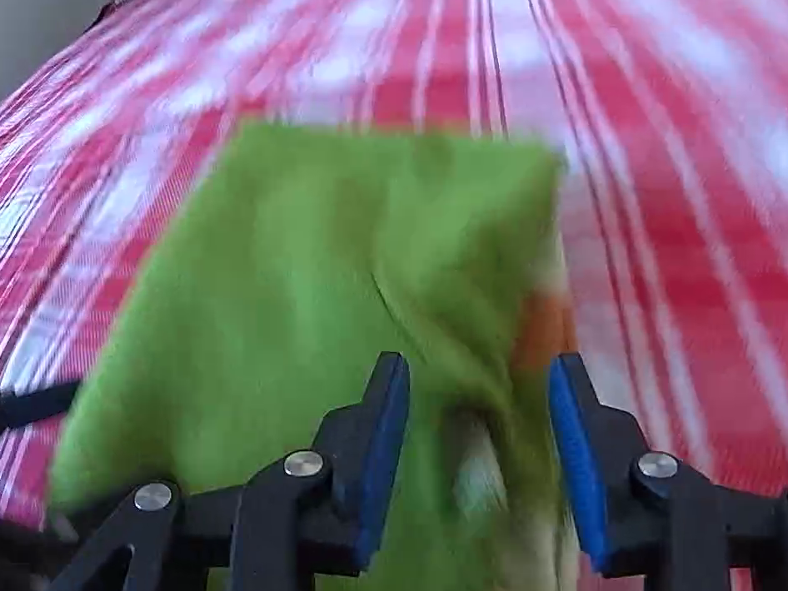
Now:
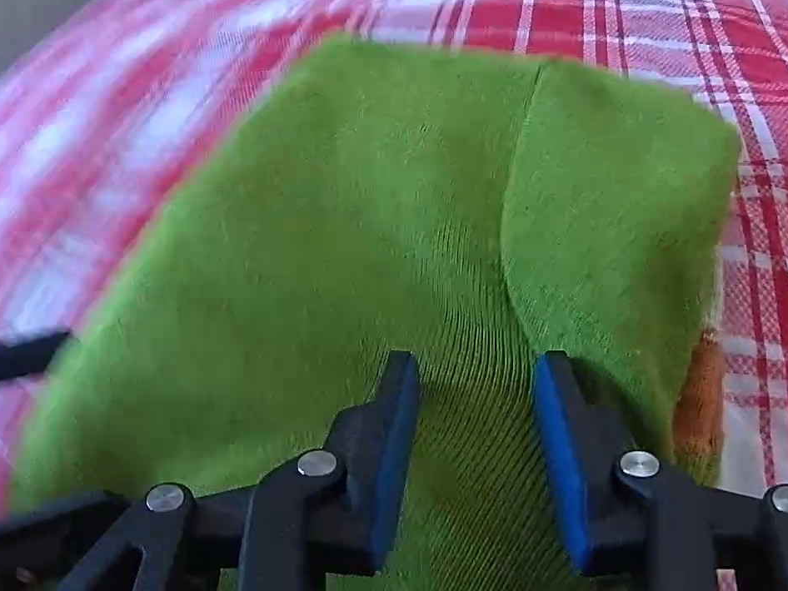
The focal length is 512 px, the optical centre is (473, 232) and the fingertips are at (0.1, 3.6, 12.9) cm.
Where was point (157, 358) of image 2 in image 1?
[159, 395]
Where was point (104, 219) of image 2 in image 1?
[80, 289]
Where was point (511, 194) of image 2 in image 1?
[414, 248]
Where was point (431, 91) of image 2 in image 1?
[348, 164]
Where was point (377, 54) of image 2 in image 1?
[299, 133]
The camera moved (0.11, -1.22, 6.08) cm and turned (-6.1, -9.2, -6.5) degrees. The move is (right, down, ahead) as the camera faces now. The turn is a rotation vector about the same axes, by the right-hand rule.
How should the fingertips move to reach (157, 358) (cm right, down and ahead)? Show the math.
Match in image 1: (159, 395)
Lens distortion: too large to triangulate
Estimated depth ≈ 12.7 cm
Right of the camera ≈ -9.3 cm
Down from the camera ≈ 3.7 cm
From the fingertips = (right, down, depth) − fingertips = (-9.3, 3.7, 12.7) − (0.1, 3.6, 12.9) = (-9.4, 0.1, -0.2) cm
Between the fingers? no
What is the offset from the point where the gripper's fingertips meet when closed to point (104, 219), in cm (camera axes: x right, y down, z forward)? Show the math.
Match in image 1: (80, 289)
Lens distortion: too large to triangulate
Estimated depth ≈ 24.9 cm
Right of the camera ≈ -22.1 cm
Down from the camera ≈ -0.8 cm
From the fingertips = (right, down, depth) − fingertips = (-22.1, -0.8, 24.9) − (0.1, 3.6, 12.9) = (-22.2, -4.4, 12.0) cm
Between the fingers? no
